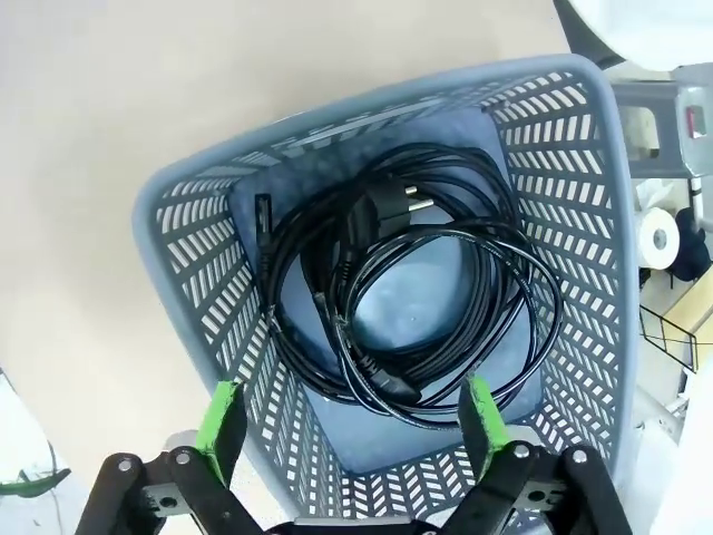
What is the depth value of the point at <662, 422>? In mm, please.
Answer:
Somewhere near 615 mm.
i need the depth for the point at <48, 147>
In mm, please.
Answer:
Roughly 241 mm from the viewpoint.
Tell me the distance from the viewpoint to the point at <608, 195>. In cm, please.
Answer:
17.4 cm or so.
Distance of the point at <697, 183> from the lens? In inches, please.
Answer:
That's 47.7 in.
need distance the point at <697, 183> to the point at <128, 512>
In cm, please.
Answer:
Looks like 192.4 cm.
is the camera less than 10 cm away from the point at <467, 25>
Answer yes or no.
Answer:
no
